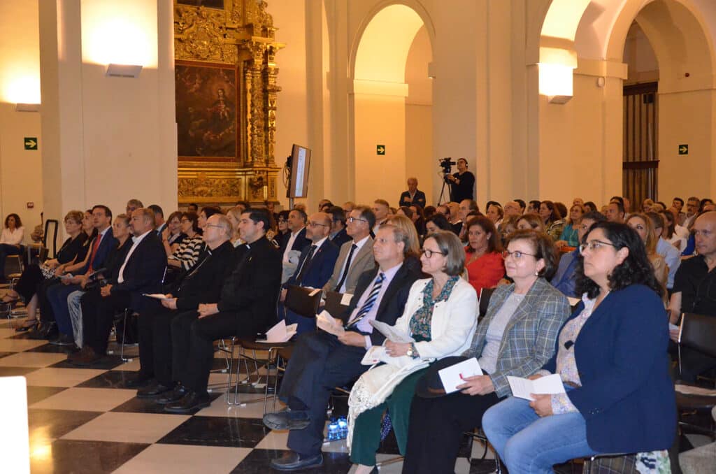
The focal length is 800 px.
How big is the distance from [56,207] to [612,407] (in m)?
8.98

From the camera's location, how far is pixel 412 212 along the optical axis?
988 cm

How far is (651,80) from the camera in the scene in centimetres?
1869

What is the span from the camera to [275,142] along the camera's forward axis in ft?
51.3

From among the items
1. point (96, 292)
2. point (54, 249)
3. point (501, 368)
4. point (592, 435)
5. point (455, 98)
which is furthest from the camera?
point (455, 98)

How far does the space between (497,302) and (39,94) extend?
497 inches

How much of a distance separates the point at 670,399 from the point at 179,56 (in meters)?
13.0

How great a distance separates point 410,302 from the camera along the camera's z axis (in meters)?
4.35

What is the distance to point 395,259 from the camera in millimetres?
4715

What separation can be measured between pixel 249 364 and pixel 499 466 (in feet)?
11.1

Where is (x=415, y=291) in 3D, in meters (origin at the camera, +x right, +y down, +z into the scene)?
(0.32, 0.30, 4.35)

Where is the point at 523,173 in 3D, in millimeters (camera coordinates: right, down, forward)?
(2694, -1031, 12977)

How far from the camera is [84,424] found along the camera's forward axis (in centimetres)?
525

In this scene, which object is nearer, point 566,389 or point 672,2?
point 566,389

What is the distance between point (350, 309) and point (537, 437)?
1960mm

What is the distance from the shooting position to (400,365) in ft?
13.4

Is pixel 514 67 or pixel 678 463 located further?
pixel 514 67

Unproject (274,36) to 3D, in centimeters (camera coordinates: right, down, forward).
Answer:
(-162, -388, 1544)

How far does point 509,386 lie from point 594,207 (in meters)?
6.83

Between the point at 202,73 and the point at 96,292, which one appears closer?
the point at 96,292

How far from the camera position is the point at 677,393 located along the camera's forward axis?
403cm

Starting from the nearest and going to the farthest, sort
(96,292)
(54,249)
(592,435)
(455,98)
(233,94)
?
(592,435) < (96,292) < (54,249) < (455,98) < (233,94)

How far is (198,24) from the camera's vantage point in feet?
48.8
